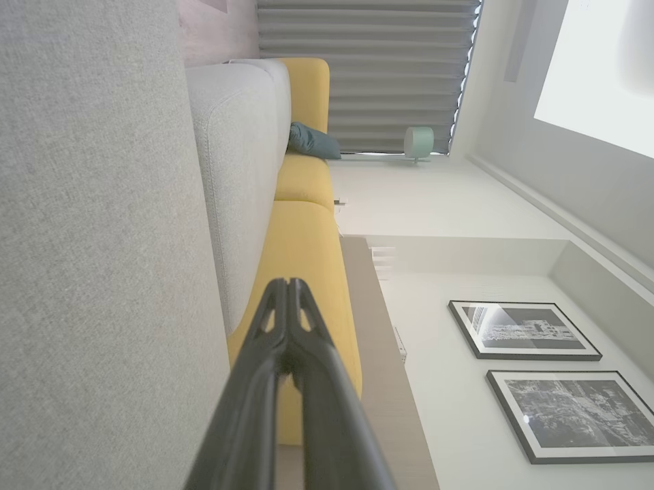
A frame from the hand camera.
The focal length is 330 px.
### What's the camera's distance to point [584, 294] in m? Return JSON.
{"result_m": 2.09}

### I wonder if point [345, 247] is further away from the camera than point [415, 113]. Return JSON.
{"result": false}

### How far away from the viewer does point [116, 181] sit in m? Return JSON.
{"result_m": 0.20}

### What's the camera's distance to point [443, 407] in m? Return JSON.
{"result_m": 1.42}

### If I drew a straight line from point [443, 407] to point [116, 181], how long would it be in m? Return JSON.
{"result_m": 1.55}

